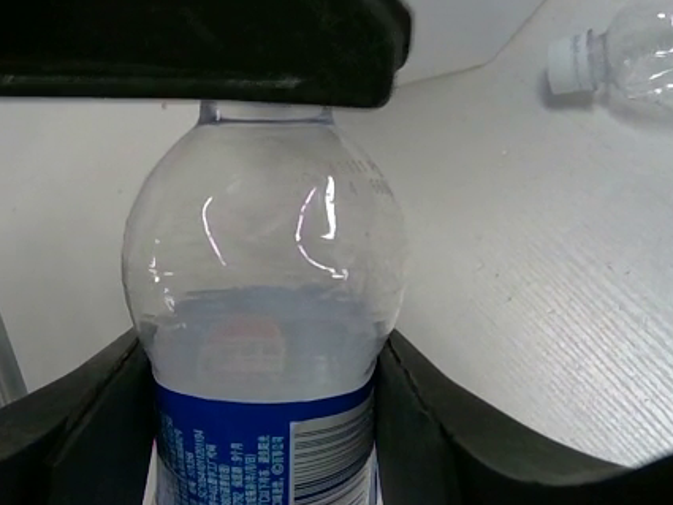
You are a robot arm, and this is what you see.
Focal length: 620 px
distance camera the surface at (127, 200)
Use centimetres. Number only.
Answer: 47.4
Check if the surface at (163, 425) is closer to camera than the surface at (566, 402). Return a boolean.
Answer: True
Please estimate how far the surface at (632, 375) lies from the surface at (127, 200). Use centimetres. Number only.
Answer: 36.3
